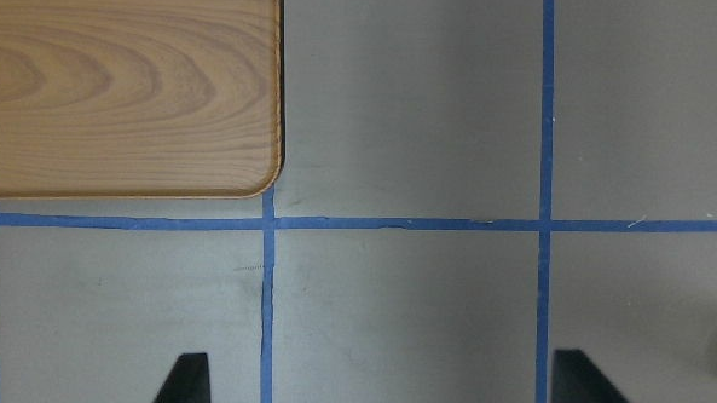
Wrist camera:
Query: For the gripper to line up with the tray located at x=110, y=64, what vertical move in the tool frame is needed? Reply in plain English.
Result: Looks like 10.8cm up.
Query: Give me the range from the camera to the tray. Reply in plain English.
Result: The depth is 48.8cm.
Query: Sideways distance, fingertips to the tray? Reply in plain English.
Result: It comes to 20.7cm left.
